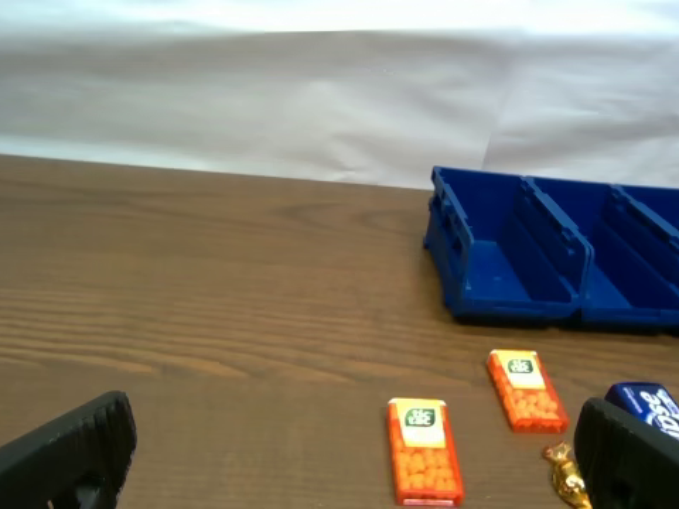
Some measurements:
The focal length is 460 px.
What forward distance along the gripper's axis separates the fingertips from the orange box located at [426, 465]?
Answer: Around 11.2 cm to go.
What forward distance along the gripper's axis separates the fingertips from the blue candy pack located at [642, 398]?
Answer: Around 17.3 cm to go.
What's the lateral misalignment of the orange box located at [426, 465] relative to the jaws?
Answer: Roughly 3.9 cm right.
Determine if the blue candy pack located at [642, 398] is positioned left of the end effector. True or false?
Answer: false
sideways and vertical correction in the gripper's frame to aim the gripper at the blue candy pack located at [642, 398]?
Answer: Shift 19.0 cm right and 14.9 cm down.
